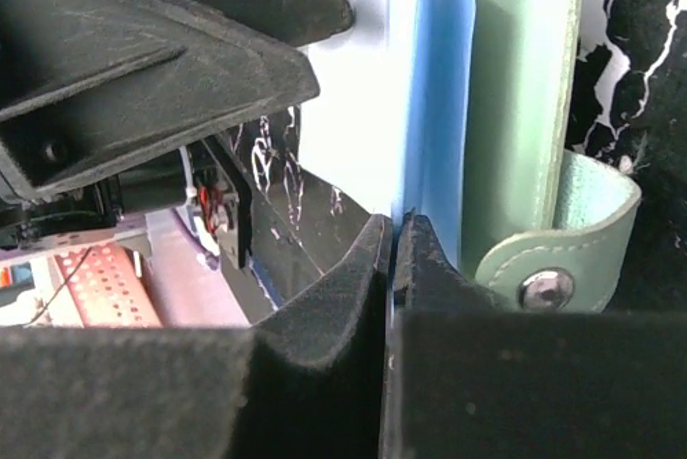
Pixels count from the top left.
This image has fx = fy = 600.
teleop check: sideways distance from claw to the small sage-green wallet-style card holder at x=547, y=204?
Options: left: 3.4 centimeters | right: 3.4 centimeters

right: 3.4 centimeters

